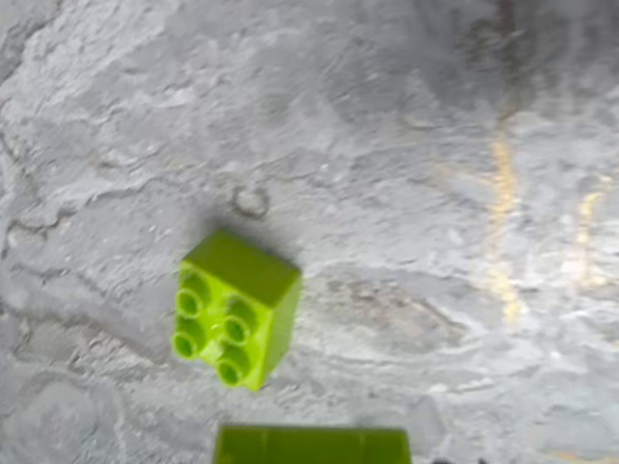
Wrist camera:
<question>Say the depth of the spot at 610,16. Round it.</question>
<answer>Approx. 12 cm</answer>
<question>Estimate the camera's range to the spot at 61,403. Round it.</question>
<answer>Approx. 29 cm</answer>
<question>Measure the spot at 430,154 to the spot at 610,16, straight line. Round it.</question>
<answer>Approx. 5 cm</answer>
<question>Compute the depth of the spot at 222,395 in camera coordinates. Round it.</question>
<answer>Approx. 24 cm</answer>
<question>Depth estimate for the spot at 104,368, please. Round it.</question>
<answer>Approx. 26 cm</answer>
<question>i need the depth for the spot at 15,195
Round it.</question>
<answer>Approx. 24 cm</answer>
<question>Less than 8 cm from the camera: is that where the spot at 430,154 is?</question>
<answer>Nope</answer>
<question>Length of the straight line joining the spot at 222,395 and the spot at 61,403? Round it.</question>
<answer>Approx. 9 cm</answer>
